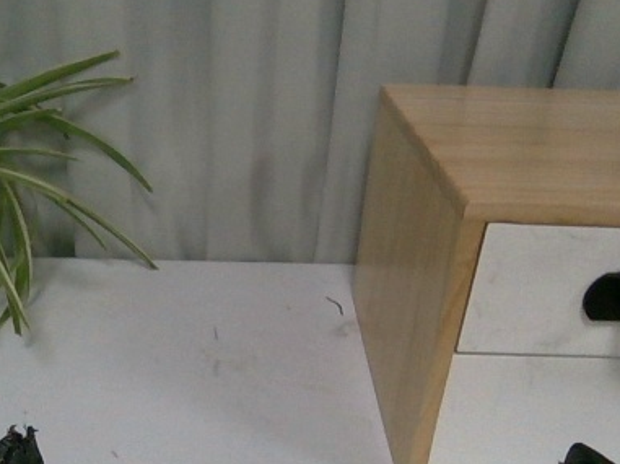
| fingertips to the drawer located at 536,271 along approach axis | 0.222 m |
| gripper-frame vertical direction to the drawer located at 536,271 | Down |
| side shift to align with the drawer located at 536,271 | Right 0.151 m |
